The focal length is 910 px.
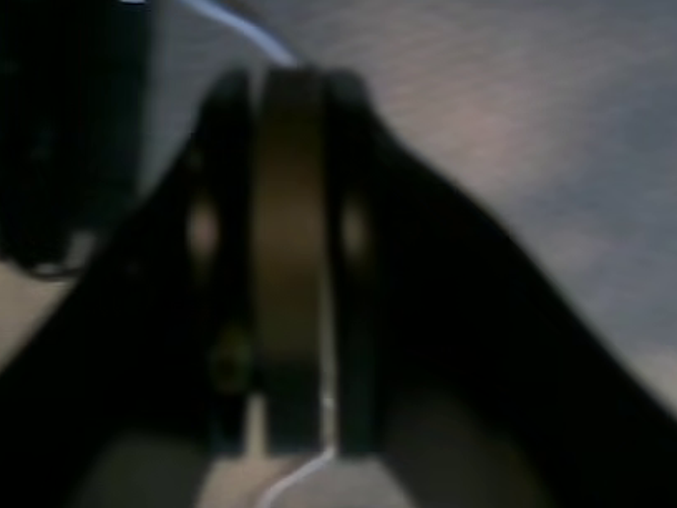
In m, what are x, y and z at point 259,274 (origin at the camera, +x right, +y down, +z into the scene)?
(-0.008, 0.002, 0.092)

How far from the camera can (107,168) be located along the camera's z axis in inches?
24.38

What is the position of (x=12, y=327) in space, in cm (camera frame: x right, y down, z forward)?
(-28.2, 6.3, 77.8)

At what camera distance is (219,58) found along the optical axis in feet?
2.065

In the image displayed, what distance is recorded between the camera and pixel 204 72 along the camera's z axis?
2.082 ft

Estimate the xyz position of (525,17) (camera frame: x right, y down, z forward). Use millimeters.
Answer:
(126, -162, 617)

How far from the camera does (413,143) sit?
67.4 cm

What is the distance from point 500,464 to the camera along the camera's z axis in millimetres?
69

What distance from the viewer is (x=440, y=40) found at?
62.5cm

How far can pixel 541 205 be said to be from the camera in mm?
708

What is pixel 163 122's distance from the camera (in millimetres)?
658

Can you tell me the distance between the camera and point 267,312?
0.304ft
